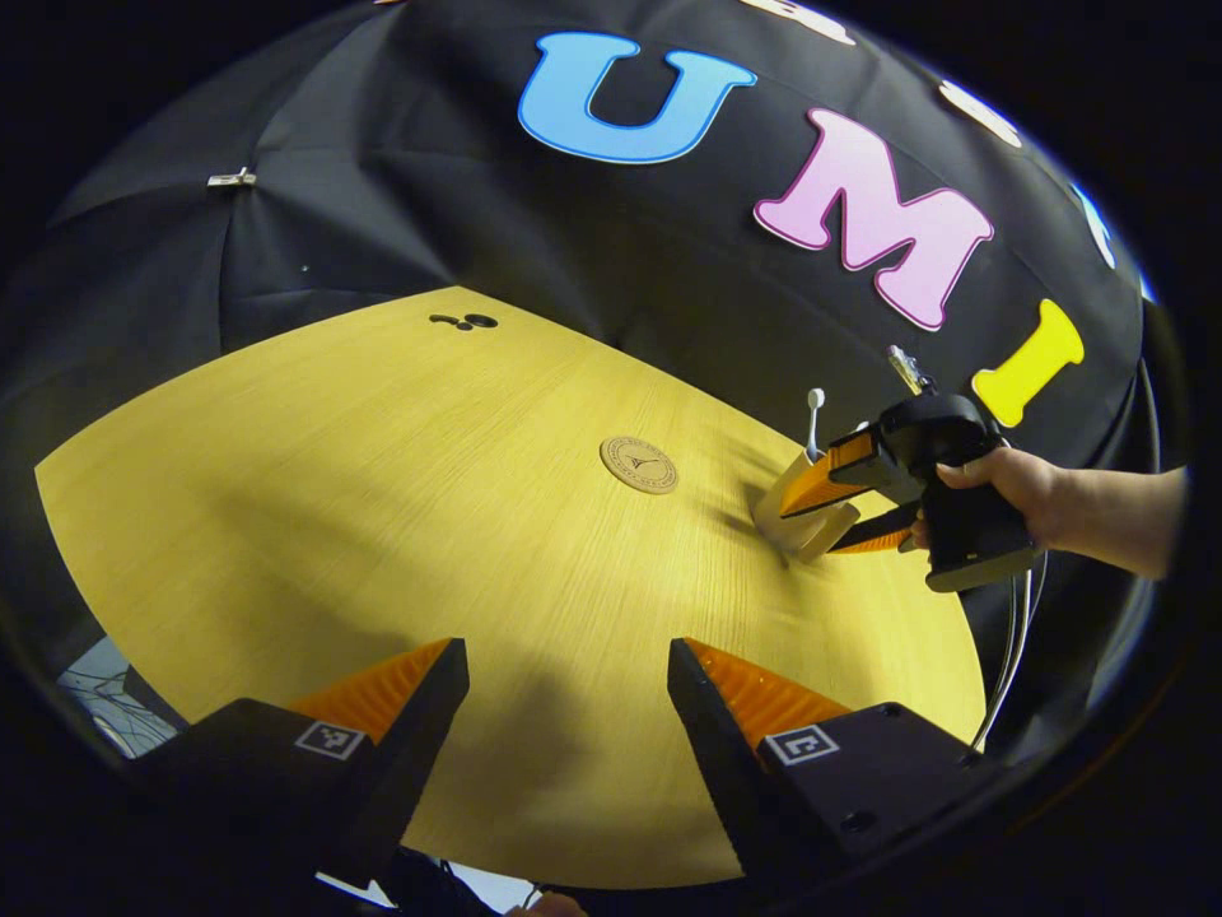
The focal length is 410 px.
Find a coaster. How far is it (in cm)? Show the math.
Location: (639, 464)
Opposite edges: (599, 444), (678, 484)
Size in pixels = √((678 − 599)² + (484 − 444)²) = 89 px
True size ≈ 9.6 cm
Depth = focal length × true size ÷ size in pixels = 410 × 9.6 ÷ 89 = 44.2 cm
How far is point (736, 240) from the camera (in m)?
0.472
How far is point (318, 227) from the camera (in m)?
0.485
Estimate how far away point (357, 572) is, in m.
0.218
